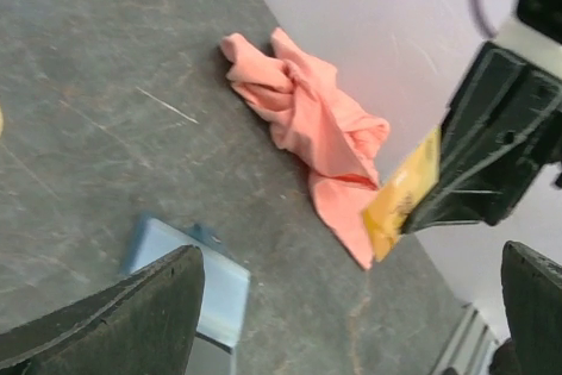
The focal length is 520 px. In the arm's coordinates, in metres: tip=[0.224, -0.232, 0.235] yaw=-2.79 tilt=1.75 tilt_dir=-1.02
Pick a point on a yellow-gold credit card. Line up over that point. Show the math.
Yellow-gold credit card: at (410, 183)
Spot straight below the gripper: below the picture
Offset right in the picture ≈ 0.059 m
Offset up in the picture ≈ 0.116 m
Picture right, in the arm's axes = (cos(yaw), sin(yaw)) = (cos(-2.79), sin(-2.79)) = (-0.939, -0.344)
Picture up, in the arm's axes = (-sin(yaw), cos(yaw)) = (0.344, -0.939)
Move = offset right × picture right + offset up × picture up = 0.059 × (-0.939, -0.344) + 0.116 × (0.344, -0.939) = (-0.015, -0.129) m
Goal = tip + move = (0.224, -0.232) + (-0.015, -0.129) = (0.209, -0.361) m
Distance to move = √((-0.015)² + (-0.129)²) = 0.130 m
Lined up before moving (within 0.02 m)? 0.130 ≥ 0.02, so no
